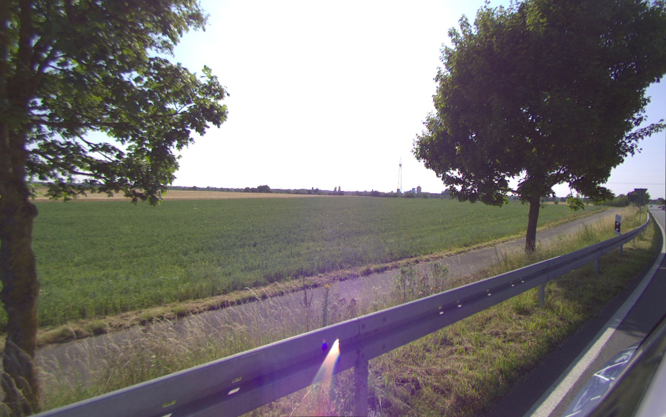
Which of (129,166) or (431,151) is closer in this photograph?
(129,166)

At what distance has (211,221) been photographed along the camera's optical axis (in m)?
31.8

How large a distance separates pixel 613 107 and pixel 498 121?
10.7 feet

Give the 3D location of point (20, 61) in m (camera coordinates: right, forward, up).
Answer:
(-2.37, 2.65, 1.06)

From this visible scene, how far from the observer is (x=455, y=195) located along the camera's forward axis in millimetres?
14032

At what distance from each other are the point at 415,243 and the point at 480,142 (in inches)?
381

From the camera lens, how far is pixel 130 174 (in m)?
4.05

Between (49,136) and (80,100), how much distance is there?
0.59m

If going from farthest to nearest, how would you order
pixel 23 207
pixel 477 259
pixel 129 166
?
1. pixel 477 259
2. pixel 129 166
3. pixel 23 207

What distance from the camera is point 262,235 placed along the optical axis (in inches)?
872

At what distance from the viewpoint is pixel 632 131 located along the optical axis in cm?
1198

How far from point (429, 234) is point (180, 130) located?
2429 cm

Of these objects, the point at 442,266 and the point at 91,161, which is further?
the point at 442,266

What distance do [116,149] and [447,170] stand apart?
12554 millimetres

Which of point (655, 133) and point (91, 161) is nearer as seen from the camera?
point (91, 161)

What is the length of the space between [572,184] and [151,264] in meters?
17.4

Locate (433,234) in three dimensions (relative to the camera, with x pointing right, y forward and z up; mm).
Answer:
(7981, 26090, -2173)

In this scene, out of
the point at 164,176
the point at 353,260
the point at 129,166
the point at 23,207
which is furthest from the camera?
the point at 353,260

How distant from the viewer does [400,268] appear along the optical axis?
15176mm

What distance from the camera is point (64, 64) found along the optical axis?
2.40 m

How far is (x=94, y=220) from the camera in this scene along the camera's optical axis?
97.6 feet

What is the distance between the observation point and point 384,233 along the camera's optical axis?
83.2ft

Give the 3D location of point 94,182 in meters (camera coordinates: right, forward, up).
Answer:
(-2.65, 3.89, 0.24)
